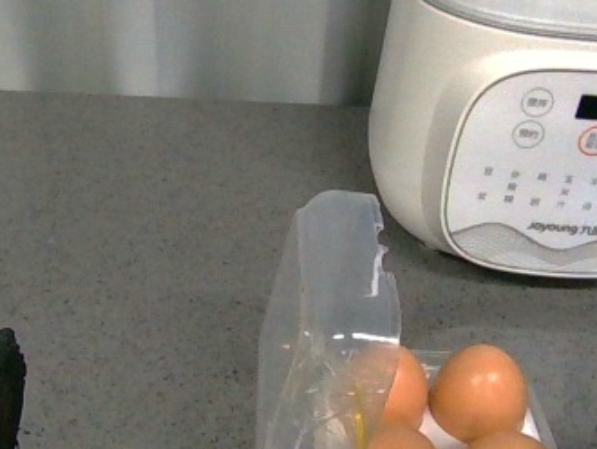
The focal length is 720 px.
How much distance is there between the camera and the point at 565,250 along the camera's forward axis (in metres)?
0.45

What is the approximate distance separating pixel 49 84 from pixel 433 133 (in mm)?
412

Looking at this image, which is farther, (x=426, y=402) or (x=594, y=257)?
(x=594, y=257)

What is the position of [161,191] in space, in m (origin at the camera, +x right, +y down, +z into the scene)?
(-0.103, -0.025, 0.540)

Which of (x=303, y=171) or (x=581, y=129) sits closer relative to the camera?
(x=581, y=129)

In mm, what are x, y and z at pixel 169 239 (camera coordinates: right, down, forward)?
(-88, 10, 488)

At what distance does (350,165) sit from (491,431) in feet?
1.01

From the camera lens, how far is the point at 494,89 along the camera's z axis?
392mm

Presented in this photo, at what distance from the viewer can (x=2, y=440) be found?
0.09 m

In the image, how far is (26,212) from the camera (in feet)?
1.64

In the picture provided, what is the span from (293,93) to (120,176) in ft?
0.67

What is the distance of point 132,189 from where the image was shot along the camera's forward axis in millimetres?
539

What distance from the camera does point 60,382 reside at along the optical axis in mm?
372

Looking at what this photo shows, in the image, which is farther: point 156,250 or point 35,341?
point 156,250

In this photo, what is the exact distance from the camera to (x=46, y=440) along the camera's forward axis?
1.120 feet

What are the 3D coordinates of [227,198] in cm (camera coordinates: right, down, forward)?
(-5.4, -2.0, 54.0)

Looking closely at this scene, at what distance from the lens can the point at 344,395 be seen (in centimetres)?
23.8

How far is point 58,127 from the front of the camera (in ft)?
2.03

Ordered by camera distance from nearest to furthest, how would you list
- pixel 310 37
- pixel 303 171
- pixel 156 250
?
pixel 156 250 < pixel 303 171 < pixel 310 37

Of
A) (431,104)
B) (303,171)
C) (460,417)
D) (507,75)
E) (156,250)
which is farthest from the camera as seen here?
(303,171)

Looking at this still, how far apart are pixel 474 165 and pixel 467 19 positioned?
82 millimetres

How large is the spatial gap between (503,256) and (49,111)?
42.0cm

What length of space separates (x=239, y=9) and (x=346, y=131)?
0.481 feet
